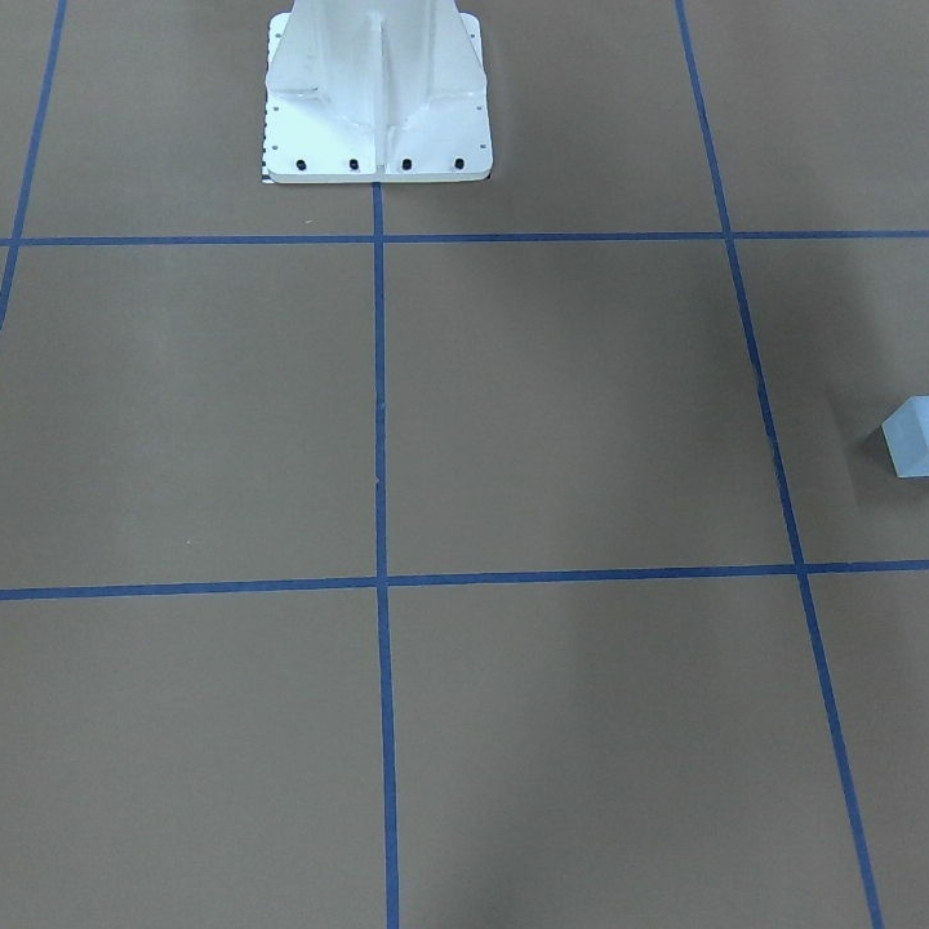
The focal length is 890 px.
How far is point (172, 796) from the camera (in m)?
0.751
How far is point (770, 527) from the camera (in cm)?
87.8
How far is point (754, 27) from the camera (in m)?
1.167
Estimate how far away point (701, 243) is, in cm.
101.8
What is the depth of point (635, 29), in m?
1.152
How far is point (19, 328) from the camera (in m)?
0.925
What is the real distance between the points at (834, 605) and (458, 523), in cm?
36.5
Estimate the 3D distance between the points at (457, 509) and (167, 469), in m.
0.287
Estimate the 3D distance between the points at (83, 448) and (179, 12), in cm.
61.1
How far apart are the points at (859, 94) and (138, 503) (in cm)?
99.8
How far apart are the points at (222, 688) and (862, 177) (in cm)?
93.0
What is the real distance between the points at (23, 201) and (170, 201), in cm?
16.1
